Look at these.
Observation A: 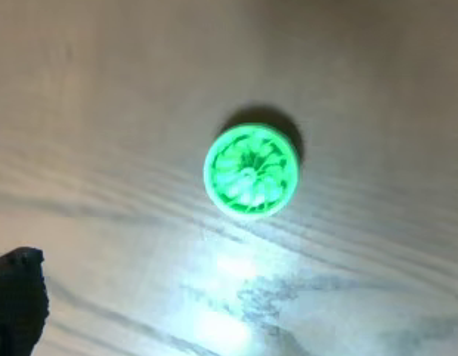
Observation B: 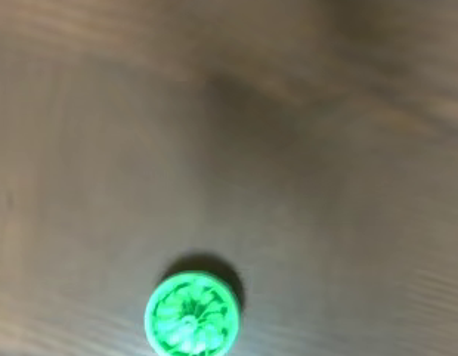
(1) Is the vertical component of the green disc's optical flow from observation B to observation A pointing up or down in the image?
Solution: Up.
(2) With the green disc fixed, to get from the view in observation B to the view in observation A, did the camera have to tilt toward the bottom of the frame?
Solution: Yes.
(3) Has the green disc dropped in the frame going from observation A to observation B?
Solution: Yes.
